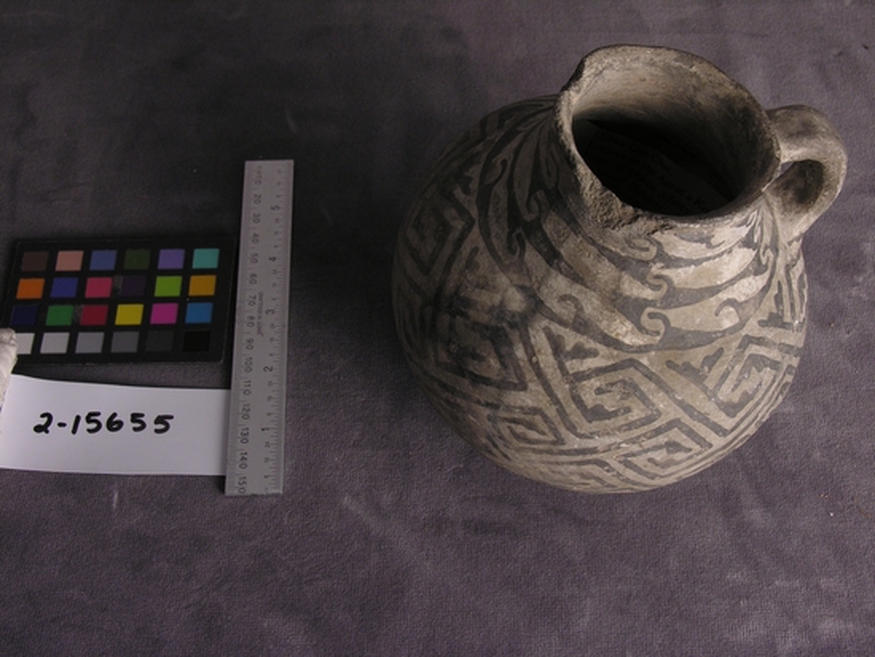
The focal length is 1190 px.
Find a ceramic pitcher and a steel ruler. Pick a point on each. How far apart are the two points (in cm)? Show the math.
Ceramic pitcher: pixel (616, 270), depth ≈ 32.7 cm
Steel ruler: pixel (260, 332), depth ≈ 46.9 cm
Difference across the image ≈ 12.0 cm
Depth difference = 46.9 - 32.7 = 14.2 cm
Distance = √(difference across the image² + depth difference²) = √(12.0² + 14.2²) = 18.6 cm
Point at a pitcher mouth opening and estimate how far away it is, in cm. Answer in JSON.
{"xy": [667, 131], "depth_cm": 37.3}
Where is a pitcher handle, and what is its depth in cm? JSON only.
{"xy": [805, 166], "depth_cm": 35.8}
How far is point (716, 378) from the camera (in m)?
0.345
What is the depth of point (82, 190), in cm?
50.2
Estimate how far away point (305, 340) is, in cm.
47.3
